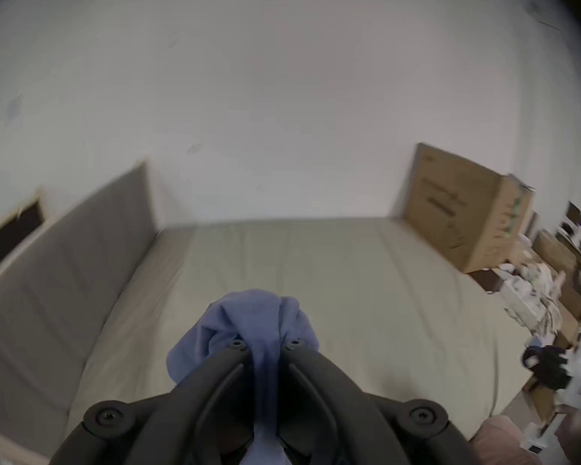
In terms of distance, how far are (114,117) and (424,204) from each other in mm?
1754

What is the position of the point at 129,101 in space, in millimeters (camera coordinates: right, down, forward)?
(-752, -658, 712)

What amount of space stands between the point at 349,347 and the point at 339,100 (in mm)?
1053

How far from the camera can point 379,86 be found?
3.017 feet

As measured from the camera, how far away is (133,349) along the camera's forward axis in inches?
16.98

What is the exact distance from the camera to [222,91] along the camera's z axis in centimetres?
81.6

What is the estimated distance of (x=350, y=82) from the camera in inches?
35.24

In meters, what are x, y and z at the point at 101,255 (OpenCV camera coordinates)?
(-0.612, 0.068, 0.513)

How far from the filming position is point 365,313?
633 mm

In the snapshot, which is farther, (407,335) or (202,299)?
(202,299)

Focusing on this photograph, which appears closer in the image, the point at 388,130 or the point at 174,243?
the point at 174,243

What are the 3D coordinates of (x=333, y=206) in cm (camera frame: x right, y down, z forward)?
(24.5, -15.1, 121.4)

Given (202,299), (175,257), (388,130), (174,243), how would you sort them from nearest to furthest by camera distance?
(202,299), (175,257), (174,243), (388,130)

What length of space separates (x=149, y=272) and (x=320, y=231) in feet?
2.694

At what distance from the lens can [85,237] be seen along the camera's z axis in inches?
17.20

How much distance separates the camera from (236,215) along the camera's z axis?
44.36 inches

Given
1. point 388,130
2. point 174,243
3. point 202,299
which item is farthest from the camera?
point 388,130

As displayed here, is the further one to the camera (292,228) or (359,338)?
(292,228)

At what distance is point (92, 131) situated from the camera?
70.9cm

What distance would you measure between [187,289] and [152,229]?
1.581ft

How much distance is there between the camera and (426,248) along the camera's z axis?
1.014m

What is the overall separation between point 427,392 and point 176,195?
1.292m

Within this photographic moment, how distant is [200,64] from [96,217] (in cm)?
79.0
